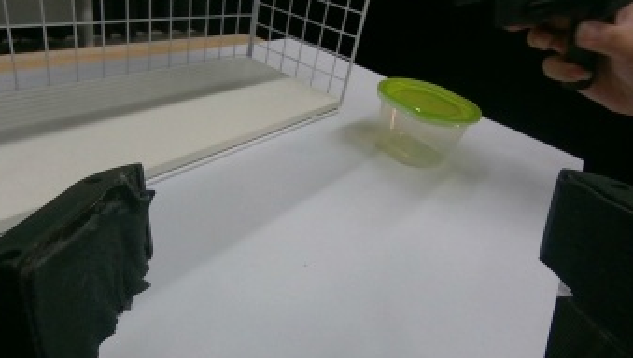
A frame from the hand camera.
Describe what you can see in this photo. A clear plastic container with a green lid sits on a white surface, next to a white wire rack with a flat white base. Two dark gripper jaws show at the left and right edges. Part of a hand holding something black is at the top right, against a dark background.
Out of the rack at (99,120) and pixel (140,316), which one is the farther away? The rack at (99,120)
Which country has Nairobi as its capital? Nairobi is the capital of Kenya.
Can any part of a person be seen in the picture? Yes, part of a person's hand is visible.
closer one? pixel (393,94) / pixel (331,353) Pixel (331,353)
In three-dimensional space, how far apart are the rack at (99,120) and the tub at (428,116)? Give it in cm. ~28.4 centimetres
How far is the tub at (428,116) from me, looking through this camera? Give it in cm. ~37.5 centimetres
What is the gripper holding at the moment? Nothing, its jaws are empty.
